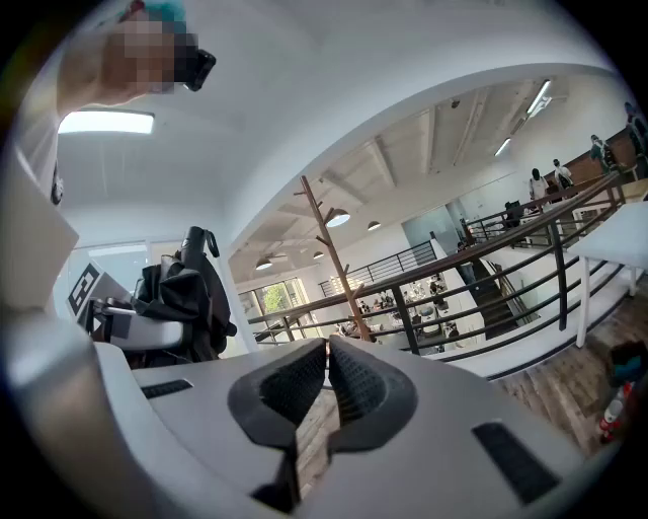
The estimated depth of the surface at x=199, y=213 from the camera is 1.98 m.
Between the surface at x=321, y=187 and the surface at x=387, y=207, the one lying at greater depth is the surface at x=387, y=207.
The surface at x=264, y=227 has a depth from the camera of 4.51 m.
The surface at x=305, y=310 lies at roughly 1.60 m from the camera.
Of the surface at x=265, y=130 and the surface at x=348, y=159, the one nearer the lens is the surface at x=265, y=130.
Going straight from the surface at x=264, y=227 to the surface at x=265, y=130 covers 3.23 m.
A straight line from the surface at x=387, y=207 to the surface at x=199, y=213 would be 5.89 m long.
